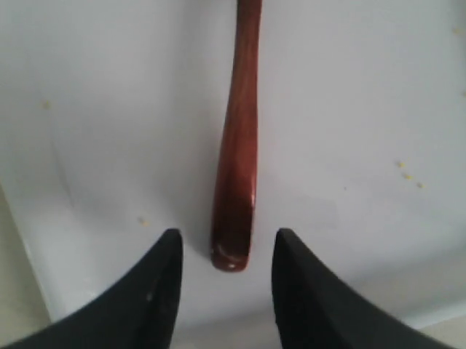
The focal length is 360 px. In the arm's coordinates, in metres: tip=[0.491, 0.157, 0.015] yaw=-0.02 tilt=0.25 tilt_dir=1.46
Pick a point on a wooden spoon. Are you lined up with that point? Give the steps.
Wooden spoon: at (239, 167)
Spot straight below the gripper: (229, 248)
Gap right in the image ≈ 0.002 m
Gap up in the image ≈ 0.029 m
Image right, in the arm's axes = (cos(yaw), sin(yaw)) = (cos(-0.02), sin(-0.02)) = (1.000, -0.020)
Image up, in the arm's axes = (-sin(yaw), cos(yaw)) = (0.020, 1.000)
Move = gap right × image right + gap up × image up = 0.002 × (1.000, -0.020) + 0.029 × (0.020, 1.000) = (0.003, 0.029) m
Goal = tip + move = (0.491, 0.157) + (0.003, 0.029) = (0.494, 0.186) m
Length of the move = √(0.003² + 0.029²) = 0.029 m
Lined up (within 0.02 m)? 0.029 ≥ 0.02, so no
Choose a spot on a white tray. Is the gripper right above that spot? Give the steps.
White tray: at (364, 109)
Spot straight below the gripper: (229, 248)
Gap right in the image ≈ 0.050 m
Gap up in the image ≈ 0.050 m
Image right, in the arm's axes = (cos(yaw), sin(yaw)) = (cos(-0.02), sin(-0.02)) = (1.000, -0.020)
Image up, in the arm's axes = (-sin(yaw), cos(yaw)) = (0.020, 1.000)
Move = gap right × image right + gap up × image up = 0.050 × (1.000, -0.020) + 0.050 × (0.020, 1.000) = (0.051, 0.049) m
Goal = tip + move = (0.491, 0.157) + (0.051, 0.049) = (0.542, 0.206) m
Length of the move = √(0.051² + 0.049²) = 0.071 m
Lined up (within 0.02 m)? 0.071 ≥ 0.02, so no
